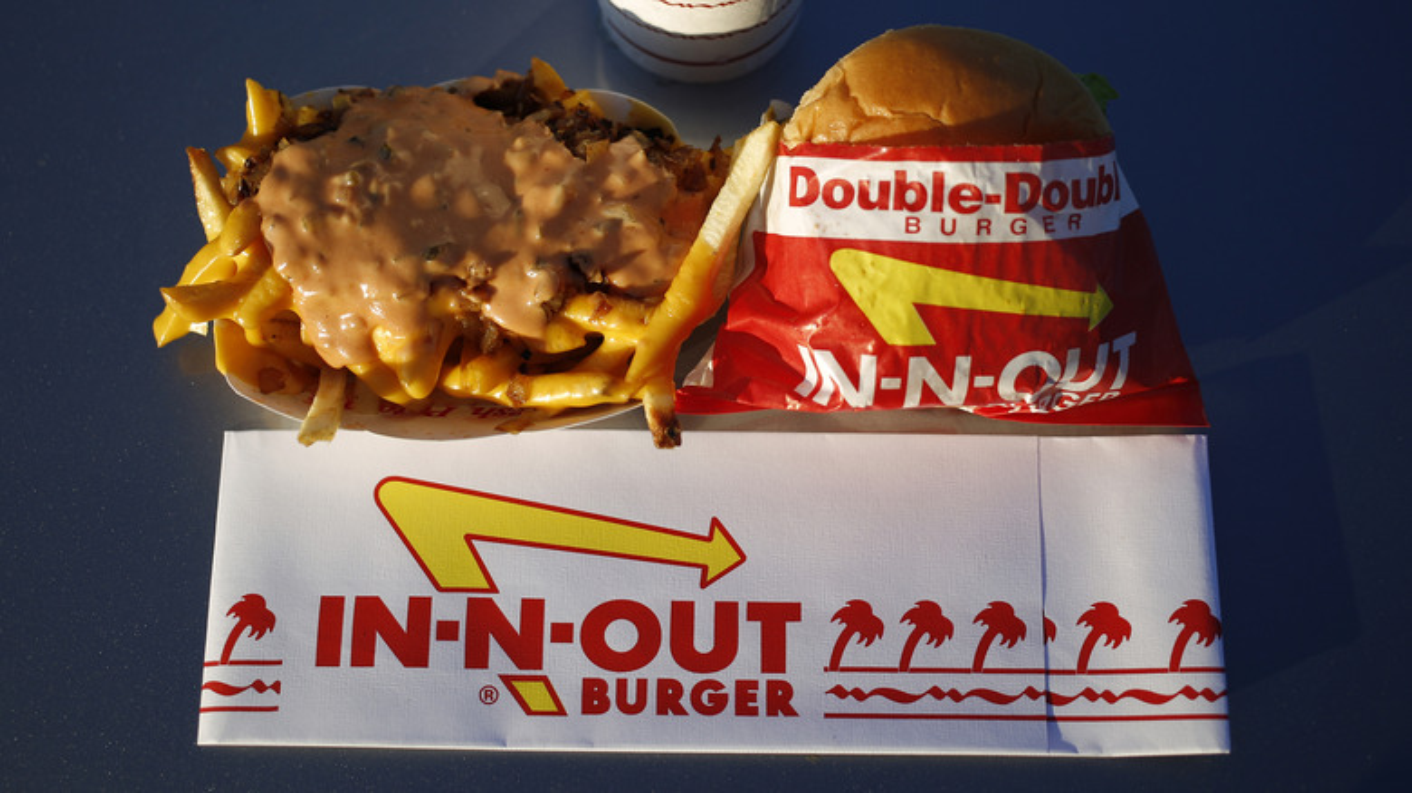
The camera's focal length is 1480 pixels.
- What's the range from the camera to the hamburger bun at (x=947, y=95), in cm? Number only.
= 40.2
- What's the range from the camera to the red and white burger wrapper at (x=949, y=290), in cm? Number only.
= 40.5
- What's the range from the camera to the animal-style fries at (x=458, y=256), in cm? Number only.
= 41.1
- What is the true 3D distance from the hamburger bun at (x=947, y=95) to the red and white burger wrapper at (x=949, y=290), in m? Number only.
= 0.053
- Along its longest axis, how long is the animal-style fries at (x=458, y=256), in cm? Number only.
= 16.0
